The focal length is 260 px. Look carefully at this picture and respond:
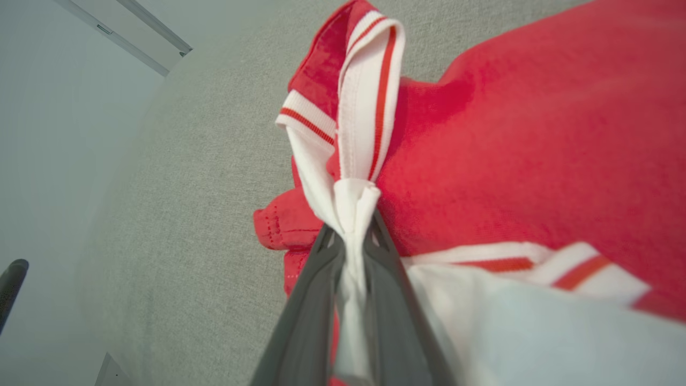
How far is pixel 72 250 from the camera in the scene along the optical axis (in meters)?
0.676

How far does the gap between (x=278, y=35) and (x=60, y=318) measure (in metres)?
1.064

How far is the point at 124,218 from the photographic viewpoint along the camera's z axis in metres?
0.330

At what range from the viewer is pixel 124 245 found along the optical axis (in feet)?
1.008

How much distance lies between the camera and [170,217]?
26.0 centimetres

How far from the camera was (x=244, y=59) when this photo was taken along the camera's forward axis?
0.301 m

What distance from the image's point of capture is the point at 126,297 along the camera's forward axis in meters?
0.273

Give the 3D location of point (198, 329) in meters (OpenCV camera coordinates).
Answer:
(-0.107, 0.100, 0.194)

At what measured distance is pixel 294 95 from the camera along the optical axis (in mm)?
117

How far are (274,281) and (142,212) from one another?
0.780 ft

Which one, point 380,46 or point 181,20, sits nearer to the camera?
point 380,46

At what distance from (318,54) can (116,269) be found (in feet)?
1.152

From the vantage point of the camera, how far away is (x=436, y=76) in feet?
0.501

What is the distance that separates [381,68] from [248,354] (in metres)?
0.174

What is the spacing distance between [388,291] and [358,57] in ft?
0.284

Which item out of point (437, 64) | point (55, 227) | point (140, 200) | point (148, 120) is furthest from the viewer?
point (55, 227)

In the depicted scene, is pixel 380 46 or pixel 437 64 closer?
pixel 380 46

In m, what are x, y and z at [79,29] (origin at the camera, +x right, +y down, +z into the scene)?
(-0.734, -0.459, 0.689)

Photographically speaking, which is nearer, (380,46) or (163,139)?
(380,46)

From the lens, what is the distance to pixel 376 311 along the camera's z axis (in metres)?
0.065

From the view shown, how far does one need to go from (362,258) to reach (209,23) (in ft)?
3.317

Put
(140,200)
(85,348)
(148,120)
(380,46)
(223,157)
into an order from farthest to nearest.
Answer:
1. (85,348)
2. (148,120)
3. (140,200)
4. (223,157)
5. (380,46)

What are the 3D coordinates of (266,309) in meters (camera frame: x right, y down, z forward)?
(-0.047, 0.071, 0.162)
